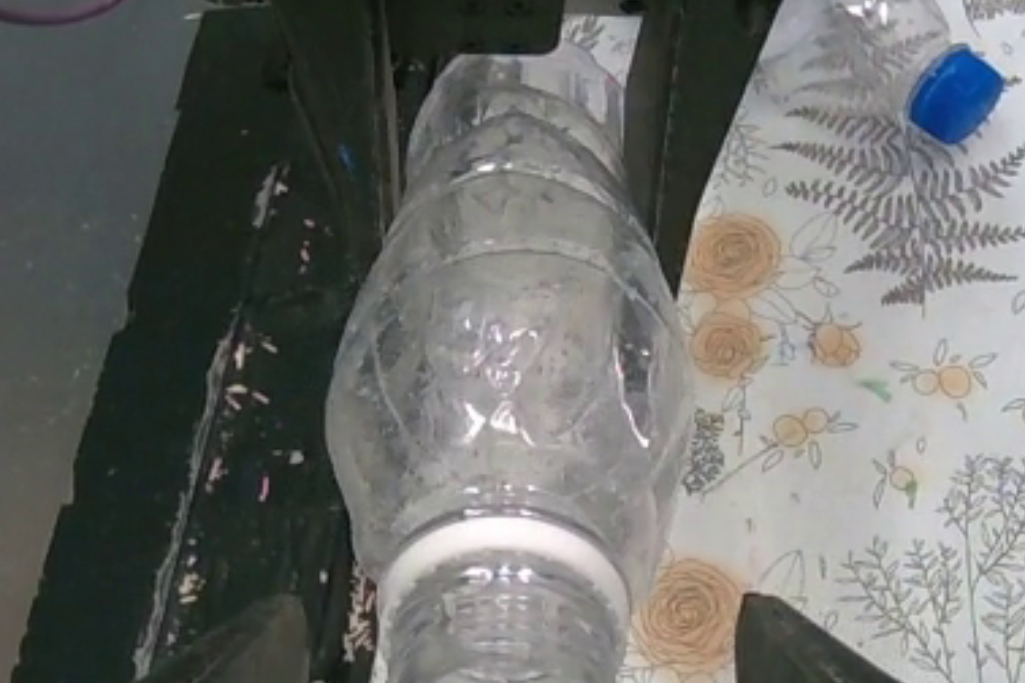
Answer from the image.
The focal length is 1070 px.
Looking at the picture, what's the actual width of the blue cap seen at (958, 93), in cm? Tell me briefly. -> The blue cap seen at (958, 93) measures 2.6 cm across.
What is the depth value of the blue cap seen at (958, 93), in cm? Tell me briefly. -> Looking through the camera, the blue cap seen at (958, 93) is about 37.6 cm away.
